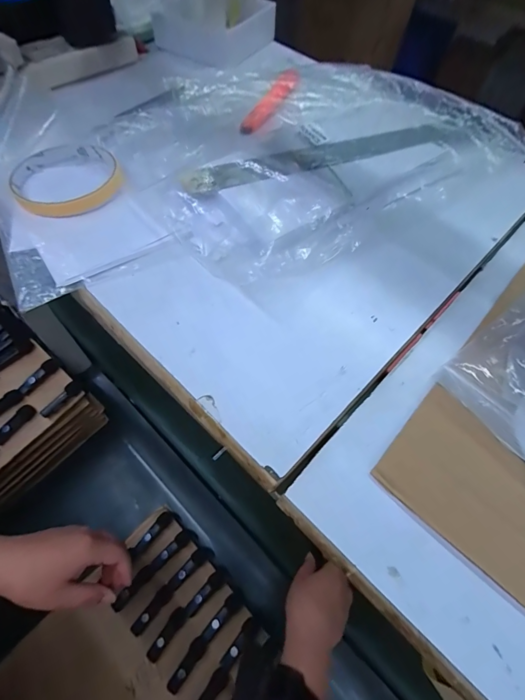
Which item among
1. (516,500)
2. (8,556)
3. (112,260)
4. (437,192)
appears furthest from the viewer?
(8,556)

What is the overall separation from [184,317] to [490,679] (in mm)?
233

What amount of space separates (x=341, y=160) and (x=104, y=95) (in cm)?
26.6

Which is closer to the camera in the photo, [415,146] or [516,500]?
[516,500]

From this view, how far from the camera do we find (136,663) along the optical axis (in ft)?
1.50

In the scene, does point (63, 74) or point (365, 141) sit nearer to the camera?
point (365, 141)

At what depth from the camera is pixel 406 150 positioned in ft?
1.07

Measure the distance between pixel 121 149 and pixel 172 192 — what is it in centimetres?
8.6

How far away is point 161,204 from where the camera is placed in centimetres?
26.9

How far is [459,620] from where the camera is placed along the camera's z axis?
161 mm

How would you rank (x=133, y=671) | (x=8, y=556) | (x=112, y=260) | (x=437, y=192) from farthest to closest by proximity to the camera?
(x=133, y=671)
(x=8, y=556)
(x=437, y=192)
(x=112, y=260)

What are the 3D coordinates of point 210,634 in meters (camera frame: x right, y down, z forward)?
(-0.071, 0.385, 0.482)

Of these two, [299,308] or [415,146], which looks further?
[415,146]

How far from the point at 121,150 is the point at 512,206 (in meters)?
0.34

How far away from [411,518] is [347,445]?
0.152 feet

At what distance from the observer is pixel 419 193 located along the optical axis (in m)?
0.30

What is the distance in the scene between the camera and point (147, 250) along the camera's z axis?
25.8cm

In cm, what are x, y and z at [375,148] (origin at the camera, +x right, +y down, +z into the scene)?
(10.4, -18.5, 32.6)

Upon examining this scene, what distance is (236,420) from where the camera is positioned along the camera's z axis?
0.654ft

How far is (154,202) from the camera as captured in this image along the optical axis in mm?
271

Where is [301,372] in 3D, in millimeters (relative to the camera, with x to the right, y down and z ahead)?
(24, 14, 217)

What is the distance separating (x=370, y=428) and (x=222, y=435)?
85mm

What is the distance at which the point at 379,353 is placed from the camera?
227mm
